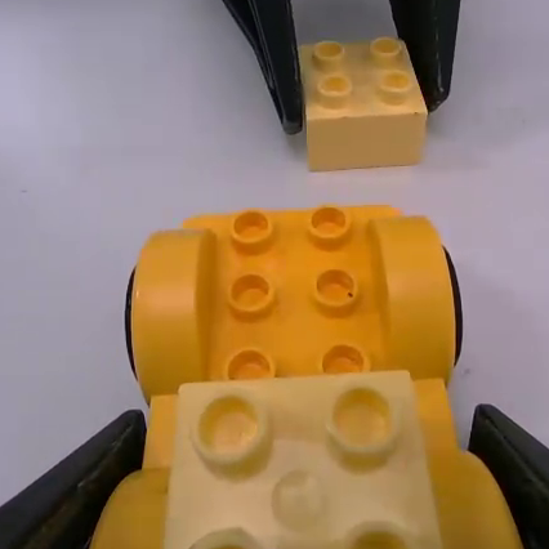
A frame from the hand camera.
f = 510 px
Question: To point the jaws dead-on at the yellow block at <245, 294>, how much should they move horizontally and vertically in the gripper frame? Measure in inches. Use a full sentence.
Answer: Move the gripper 0.5 inches to the left and 0.9 inches up.

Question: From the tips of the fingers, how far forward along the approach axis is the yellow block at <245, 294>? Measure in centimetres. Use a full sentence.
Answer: In the gripper's forward direction, the gap from the tips to the yellow block at <245, 294> measures 1.4 centimetres.

